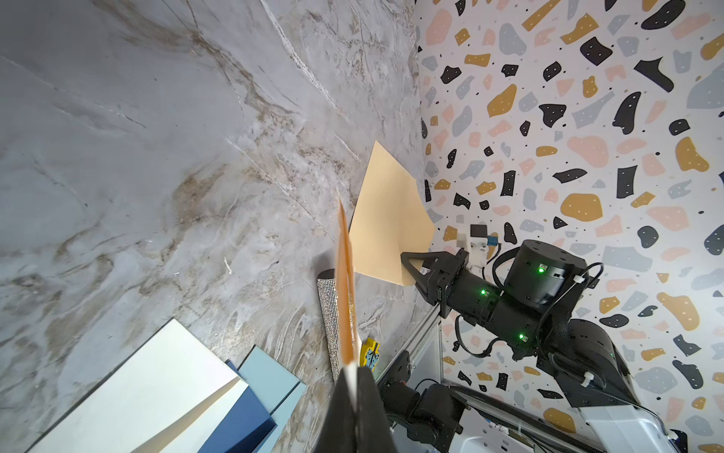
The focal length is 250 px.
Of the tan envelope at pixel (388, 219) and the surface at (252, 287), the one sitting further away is the tan envelope at pixel (388, 219).
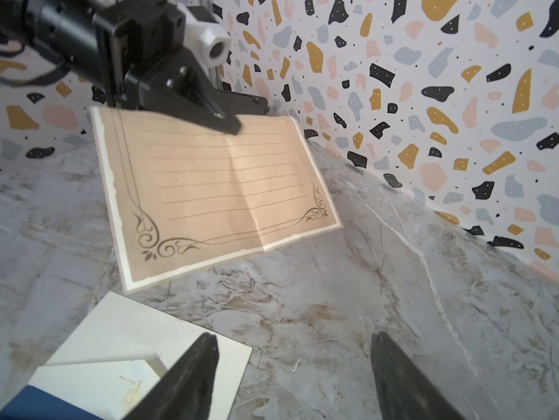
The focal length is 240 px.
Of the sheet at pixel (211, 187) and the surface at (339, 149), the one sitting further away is the surface at (339, 149).
